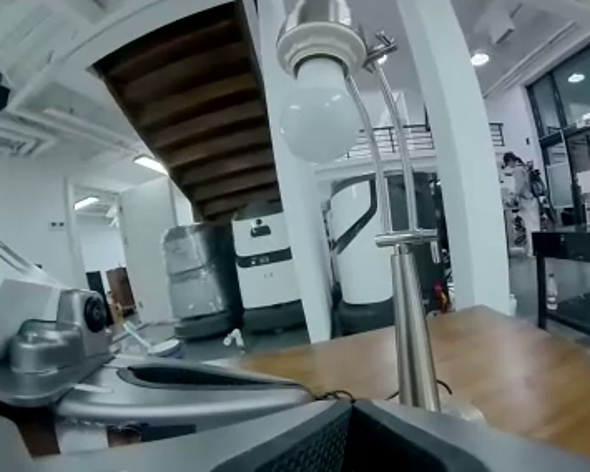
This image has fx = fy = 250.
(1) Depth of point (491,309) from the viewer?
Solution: 0.503 m
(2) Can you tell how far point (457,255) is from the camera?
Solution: 1.062 m
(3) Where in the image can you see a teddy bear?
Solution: I don't see any teddy bear in this image.
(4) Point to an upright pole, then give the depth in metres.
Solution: (409,314), 0.193 m
